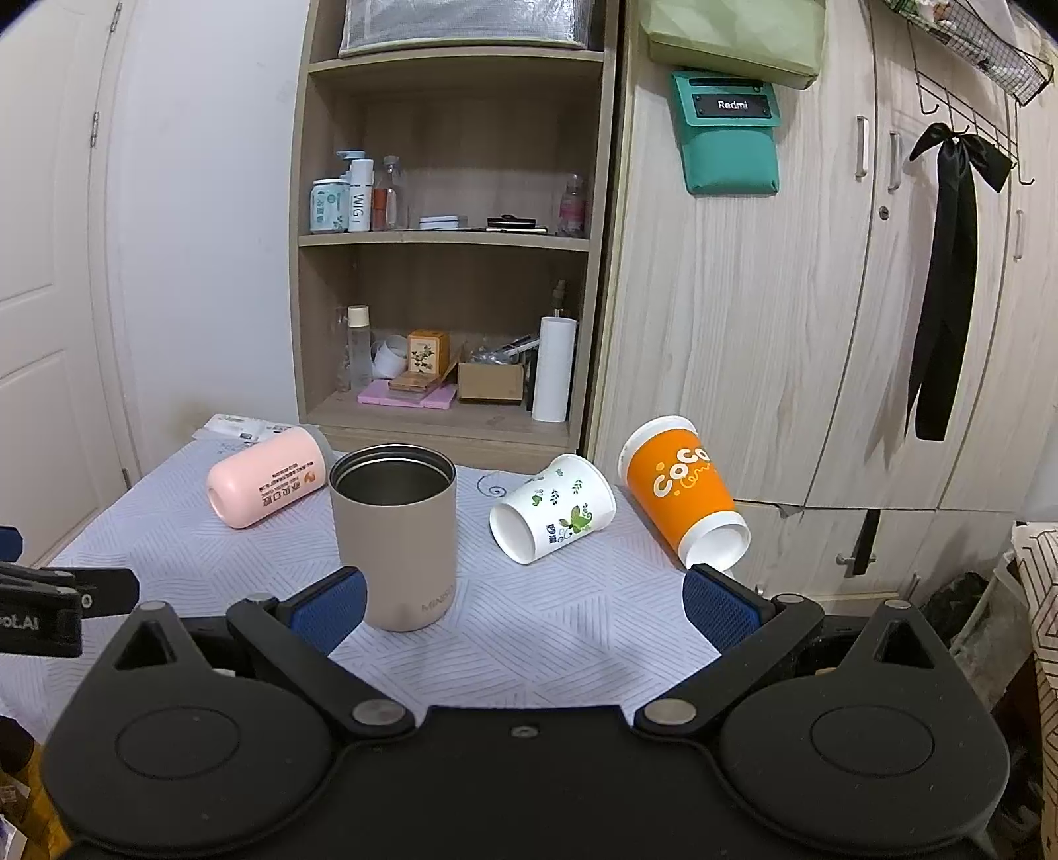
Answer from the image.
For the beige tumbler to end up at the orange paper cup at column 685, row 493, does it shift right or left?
right
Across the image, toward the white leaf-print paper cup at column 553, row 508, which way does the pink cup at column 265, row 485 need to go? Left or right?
right
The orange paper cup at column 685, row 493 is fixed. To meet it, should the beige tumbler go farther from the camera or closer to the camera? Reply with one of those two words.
farther
